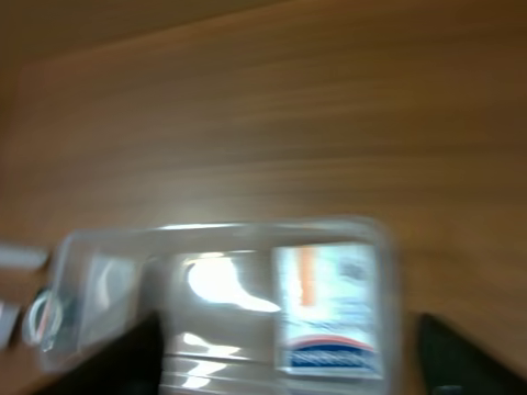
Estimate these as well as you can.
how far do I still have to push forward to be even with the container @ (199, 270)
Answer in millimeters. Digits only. 262
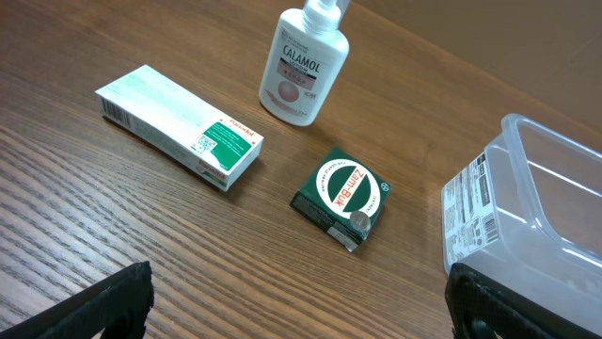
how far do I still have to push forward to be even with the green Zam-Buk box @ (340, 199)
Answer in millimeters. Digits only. 135
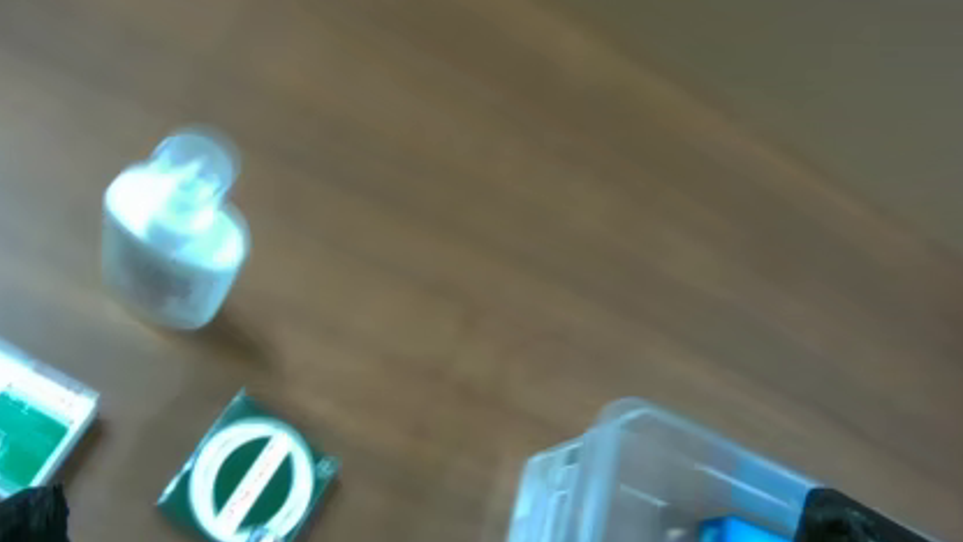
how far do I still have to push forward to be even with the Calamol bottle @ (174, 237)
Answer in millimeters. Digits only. 210
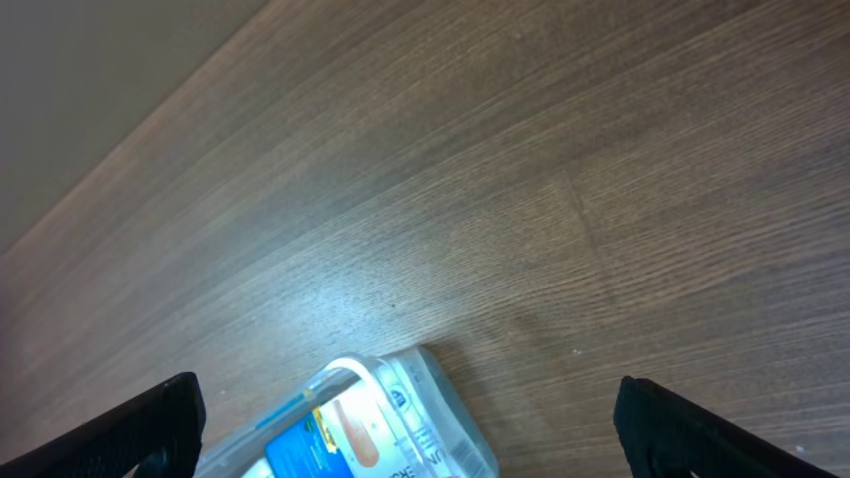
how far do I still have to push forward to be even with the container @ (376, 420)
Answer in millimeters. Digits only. 142
